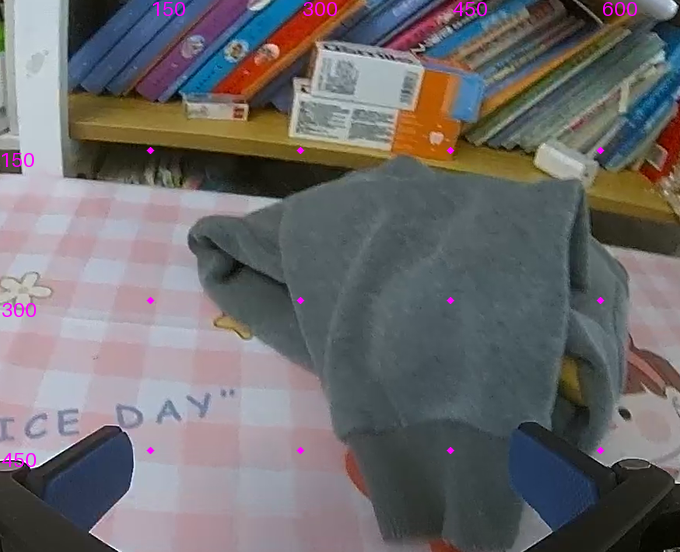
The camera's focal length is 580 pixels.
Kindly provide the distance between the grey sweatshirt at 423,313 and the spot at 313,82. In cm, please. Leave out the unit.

27.4

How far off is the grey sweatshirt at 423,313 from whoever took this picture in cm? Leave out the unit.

23.9

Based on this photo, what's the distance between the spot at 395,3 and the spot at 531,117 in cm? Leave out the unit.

17.5

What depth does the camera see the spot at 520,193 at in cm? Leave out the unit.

23.4

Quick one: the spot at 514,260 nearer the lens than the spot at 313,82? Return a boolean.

True

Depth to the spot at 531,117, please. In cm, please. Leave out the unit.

53.7

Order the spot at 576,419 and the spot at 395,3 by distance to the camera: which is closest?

spot at 576,419

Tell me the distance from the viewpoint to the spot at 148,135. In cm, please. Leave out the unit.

44.9

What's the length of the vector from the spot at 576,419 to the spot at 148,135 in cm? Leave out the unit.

38.0

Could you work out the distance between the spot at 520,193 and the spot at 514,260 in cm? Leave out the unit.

3.4

